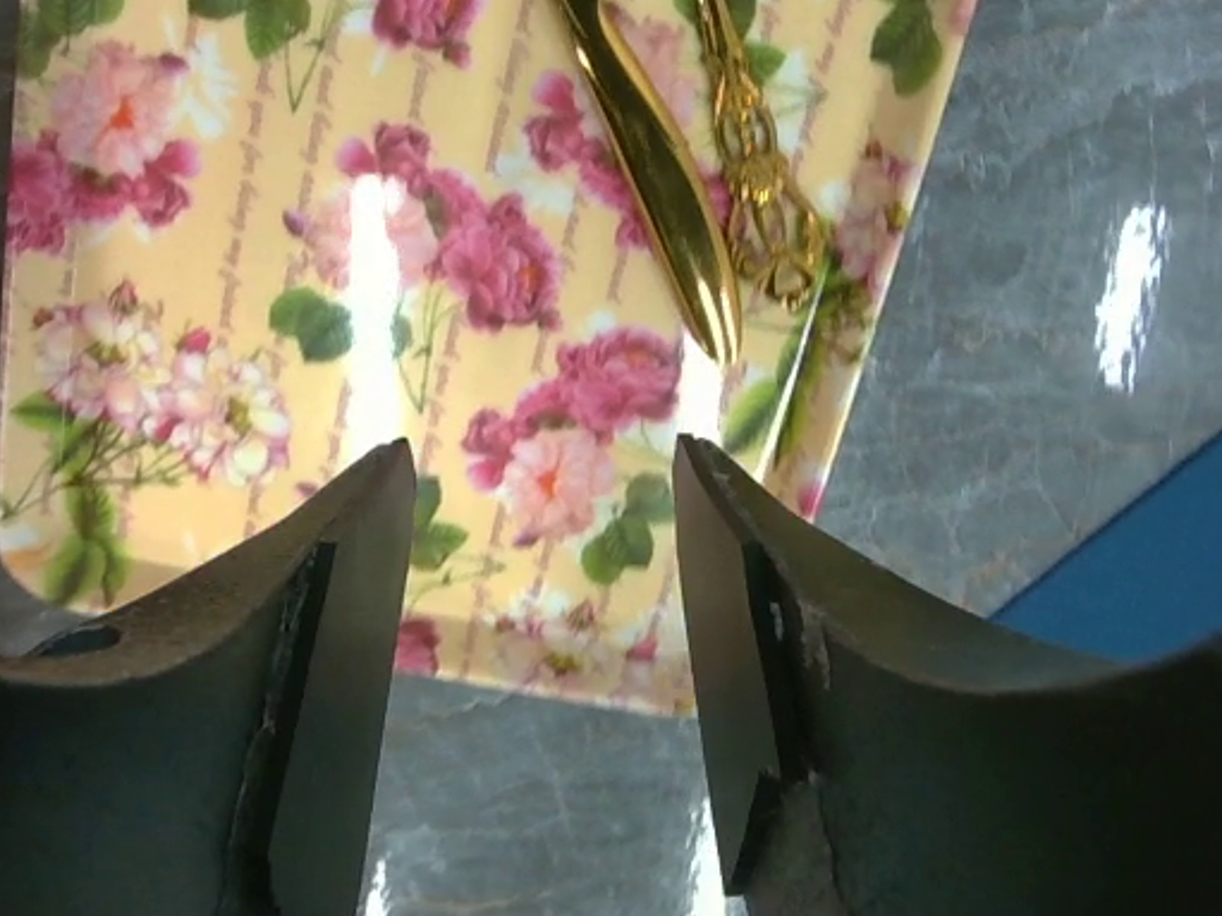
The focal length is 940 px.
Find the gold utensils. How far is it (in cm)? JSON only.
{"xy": [622, 58], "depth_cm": 22.5}
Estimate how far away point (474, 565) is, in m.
0.266
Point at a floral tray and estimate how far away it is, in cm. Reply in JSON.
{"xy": [254, 228], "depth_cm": 23.8}
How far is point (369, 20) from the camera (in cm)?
22.5
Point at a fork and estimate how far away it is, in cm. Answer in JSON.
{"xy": [752, 156], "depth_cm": 23.5}
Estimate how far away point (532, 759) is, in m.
0.288
